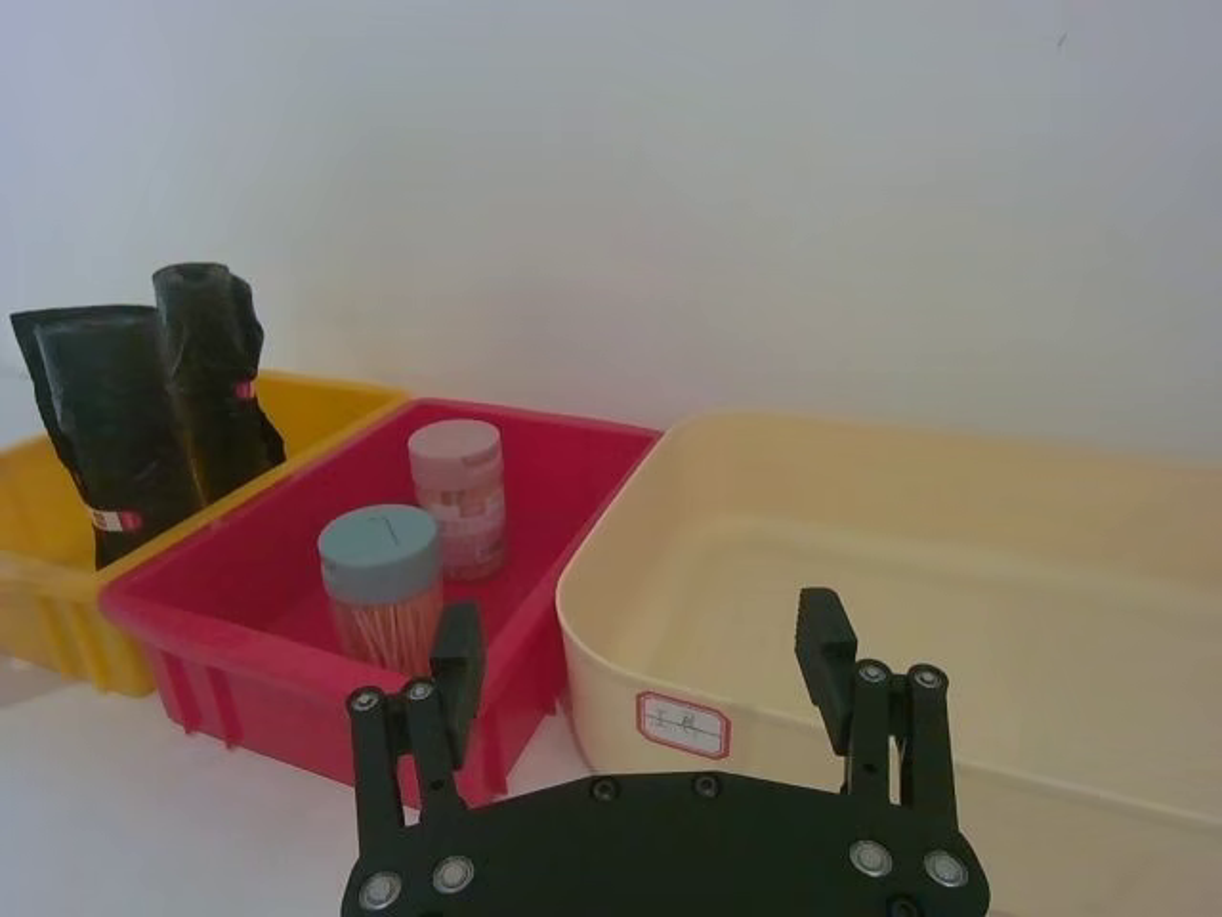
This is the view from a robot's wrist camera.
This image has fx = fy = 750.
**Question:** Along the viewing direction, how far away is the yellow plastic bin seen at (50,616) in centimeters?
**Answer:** 32.7 centimeters

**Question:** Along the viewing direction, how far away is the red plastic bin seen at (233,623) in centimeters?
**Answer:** 28.2 centimeters

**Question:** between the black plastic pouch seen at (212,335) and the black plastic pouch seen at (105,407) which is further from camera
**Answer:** The black plastic pouch seen at (212,335)

